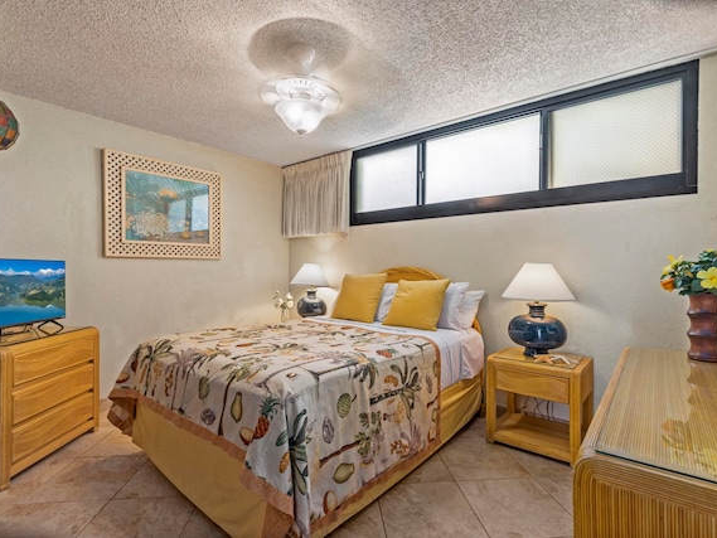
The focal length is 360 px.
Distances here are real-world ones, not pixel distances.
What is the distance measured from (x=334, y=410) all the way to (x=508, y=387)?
1303 millimetres

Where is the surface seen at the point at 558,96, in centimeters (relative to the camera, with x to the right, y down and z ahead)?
(145, -125, 264)

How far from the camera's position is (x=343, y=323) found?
9.86 ft

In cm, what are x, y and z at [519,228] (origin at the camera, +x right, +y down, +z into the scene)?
(125, -31, 282)

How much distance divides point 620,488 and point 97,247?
3.71 metres

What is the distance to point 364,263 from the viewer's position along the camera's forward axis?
12.6 feet

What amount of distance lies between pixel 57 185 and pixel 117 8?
177 cm

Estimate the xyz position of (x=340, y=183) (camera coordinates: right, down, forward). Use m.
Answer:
(-0.20, -0.94, 3.98)

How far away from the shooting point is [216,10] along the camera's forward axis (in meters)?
1.77

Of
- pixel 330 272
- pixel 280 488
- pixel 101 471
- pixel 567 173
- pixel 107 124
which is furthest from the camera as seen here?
pixel 330 272

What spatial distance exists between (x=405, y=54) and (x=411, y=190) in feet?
5.01

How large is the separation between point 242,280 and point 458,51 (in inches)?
124

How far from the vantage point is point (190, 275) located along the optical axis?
373cm

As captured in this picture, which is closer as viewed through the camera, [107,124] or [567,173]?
[567,173]

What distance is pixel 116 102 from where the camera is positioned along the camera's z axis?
2783 millimetres

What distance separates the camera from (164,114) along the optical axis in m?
3.00

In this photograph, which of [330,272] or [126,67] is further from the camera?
[330,272]

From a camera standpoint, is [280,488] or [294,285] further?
[294,285]

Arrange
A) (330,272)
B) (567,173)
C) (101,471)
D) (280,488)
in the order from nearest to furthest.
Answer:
1. (280,488)
2. (101,471)
3. (567,173)
4. (330,272)

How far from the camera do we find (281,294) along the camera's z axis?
4.62 metres

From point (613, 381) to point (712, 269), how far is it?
79cm

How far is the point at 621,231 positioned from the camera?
2388 millimetres

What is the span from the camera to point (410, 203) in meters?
3.56
